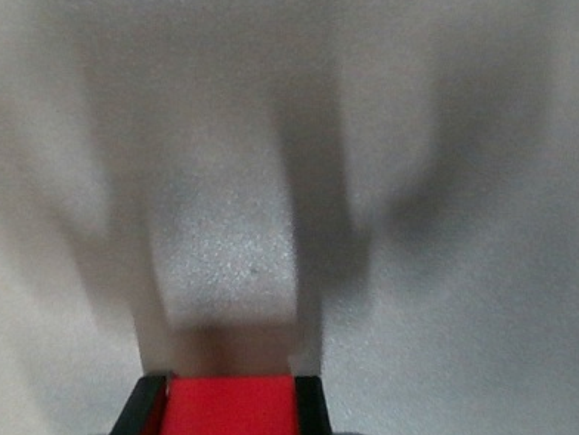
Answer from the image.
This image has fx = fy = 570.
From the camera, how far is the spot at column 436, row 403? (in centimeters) 17 centimeters
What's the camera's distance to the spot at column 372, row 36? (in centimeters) 12 centimeters
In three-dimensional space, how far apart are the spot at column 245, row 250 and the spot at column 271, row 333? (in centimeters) 3 centimeters
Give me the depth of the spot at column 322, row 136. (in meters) 0.13 meters
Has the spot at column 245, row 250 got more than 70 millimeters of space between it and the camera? yes
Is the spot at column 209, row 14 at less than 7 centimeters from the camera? no
